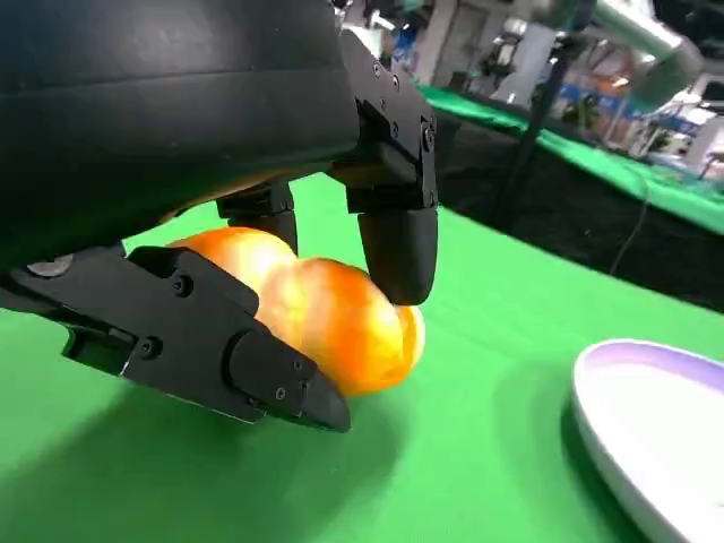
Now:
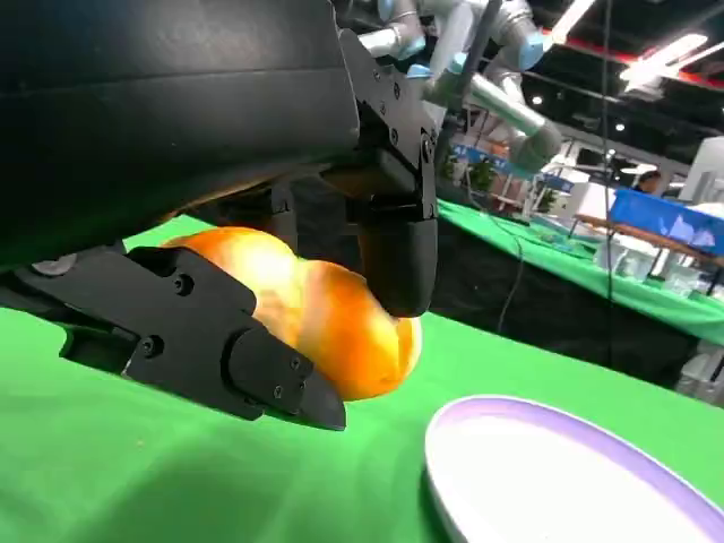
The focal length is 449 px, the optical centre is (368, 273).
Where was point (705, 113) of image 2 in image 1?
out of view
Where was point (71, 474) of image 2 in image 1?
hidden
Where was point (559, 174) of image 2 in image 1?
[677, 113]
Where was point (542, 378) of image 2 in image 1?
[681, 329]
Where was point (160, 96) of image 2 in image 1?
on the gripper
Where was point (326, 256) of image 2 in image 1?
hidden
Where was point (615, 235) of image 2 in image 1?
out of view
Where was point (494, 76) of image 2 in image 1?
out of view
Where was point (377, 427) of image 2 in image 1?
[506, 364]
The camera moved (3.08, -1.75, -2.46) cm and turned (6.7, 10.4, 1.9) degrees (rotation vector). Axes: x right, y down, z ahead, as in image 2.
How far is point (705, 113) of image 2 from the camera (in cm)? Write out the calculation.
Match in image 1: out of view, so can't triangulate
Depth by eye ≈ 534.5 cm
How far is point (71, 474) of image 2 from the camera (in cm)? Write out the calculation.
Match in image 1: hidden, so can't triangulate
Depth by eye ≈ 18.9 cm
